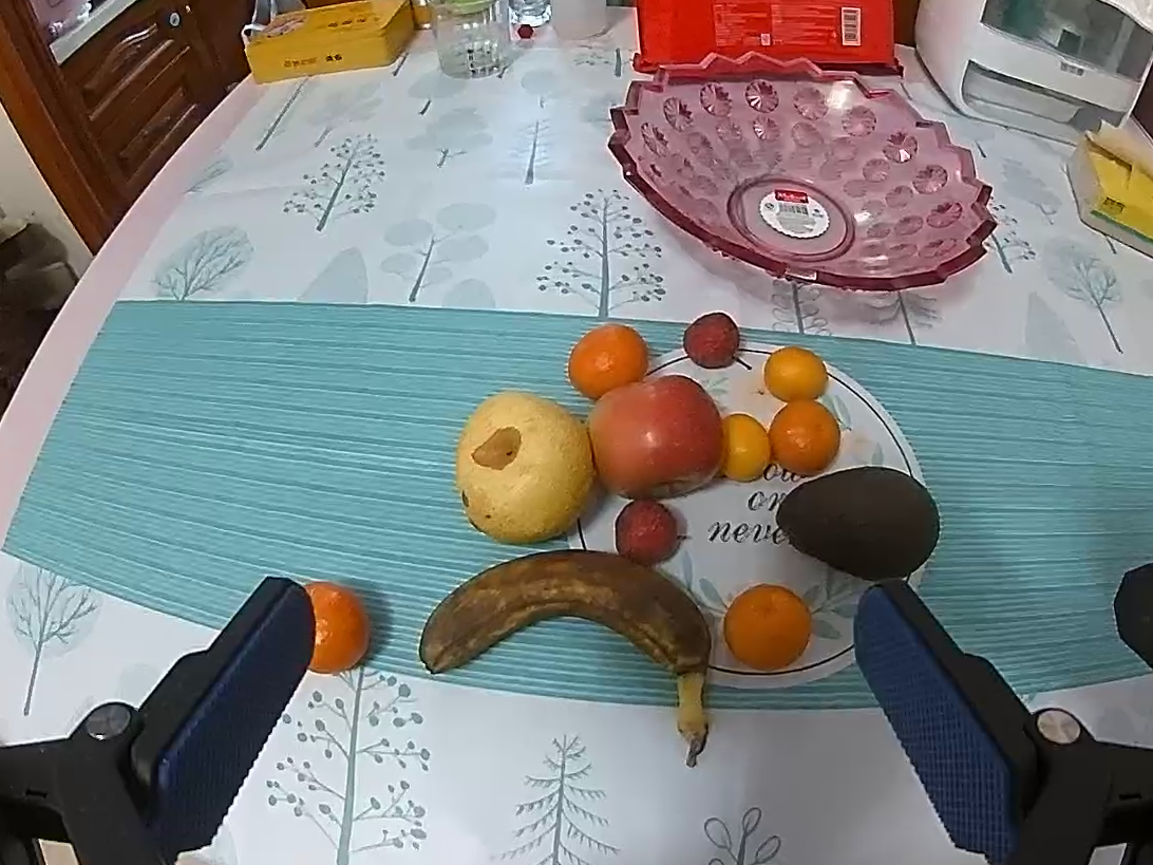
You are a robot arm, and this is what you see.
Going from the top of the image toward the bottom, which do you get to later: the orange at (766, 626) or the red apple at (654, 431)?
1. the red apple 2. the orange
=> 2
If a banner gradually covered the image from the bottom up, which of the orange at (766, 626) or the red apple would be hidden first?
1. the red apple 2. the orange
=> 2
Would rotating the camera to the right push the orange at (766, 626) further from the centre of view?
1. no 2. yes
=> 1
